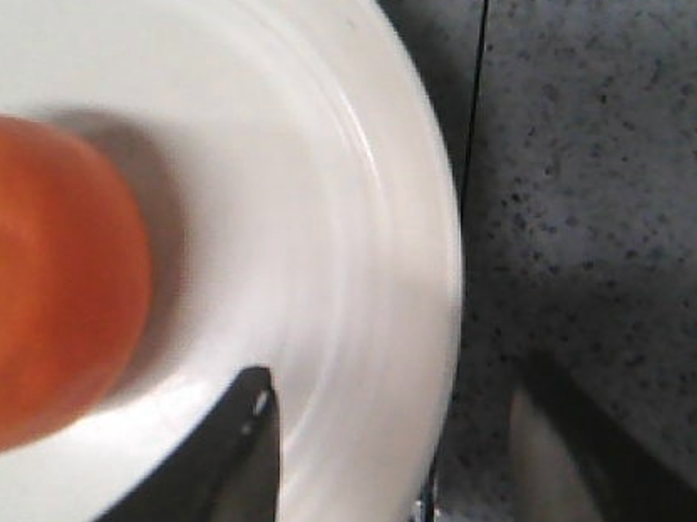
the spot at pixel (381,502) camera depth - 17 cm
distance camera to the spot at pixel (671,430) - 19 cm
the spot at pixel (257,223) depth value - 20 cm
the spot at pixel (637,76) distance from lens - 19 cm
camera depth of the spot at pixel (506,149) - 20 cm
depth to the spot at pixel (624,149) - 19 cm
